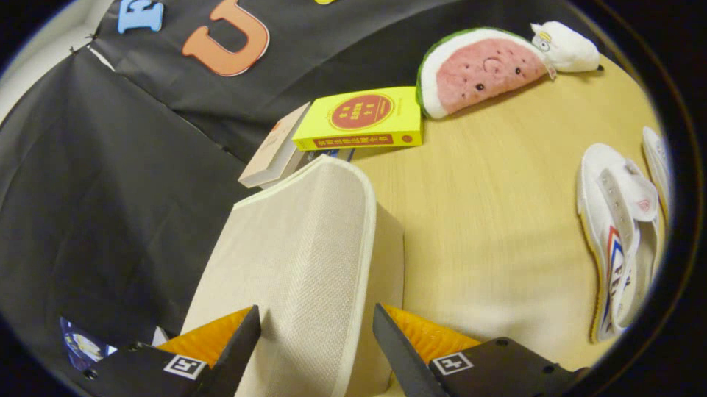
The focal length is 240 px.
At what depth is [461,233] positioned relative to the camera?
279 mm

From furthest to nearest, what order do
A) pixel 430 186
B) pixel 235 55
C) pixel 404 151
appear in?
1. pixel 235 55
2. pixel 404 151
3. pixel 430 186

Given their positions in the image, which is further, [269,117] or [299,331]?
[269,117]

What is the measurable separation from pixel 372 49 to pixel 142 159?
36.77 inches

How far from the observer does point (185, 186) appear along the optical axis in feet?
2.526

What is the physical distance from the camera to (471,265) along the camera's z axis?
24.4cm

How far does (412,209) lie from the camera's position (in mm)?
355

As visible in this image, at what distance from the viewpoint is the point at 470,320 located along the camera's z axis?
0.653ft

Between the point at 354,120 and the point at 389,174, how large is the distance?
14.3 centimetres

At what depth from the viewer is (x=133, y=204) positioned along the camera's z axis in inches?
23.67

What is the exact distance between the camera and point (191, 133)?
2.616 ft

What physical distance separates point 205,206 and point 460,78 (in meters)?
0.976

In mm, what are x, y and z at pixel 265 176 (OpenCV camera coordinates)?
(-202, -59, 520)

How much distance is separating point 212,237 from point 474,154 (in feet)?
3.128

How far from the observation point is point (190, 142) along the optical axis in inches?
31.24

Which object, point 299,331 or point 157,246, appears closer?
point 299,331

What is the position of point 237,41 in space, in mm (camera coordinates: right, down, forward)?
(-344, -587, 520)

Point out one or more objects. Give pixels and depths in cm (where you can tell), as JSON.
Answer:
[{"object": "wooden bench", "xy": [491, 229], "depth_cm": 25.3}, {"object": "plush watermelon", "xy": [477, 71], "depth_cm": 30.8}, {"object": "storage box", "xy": [315, 259]}]
